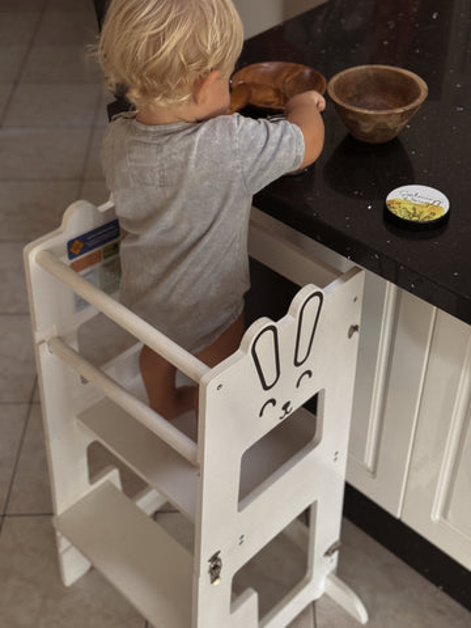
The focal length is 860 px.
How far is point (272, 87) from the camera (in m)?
1.51
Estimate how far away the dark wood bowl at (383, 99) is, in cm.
142.5
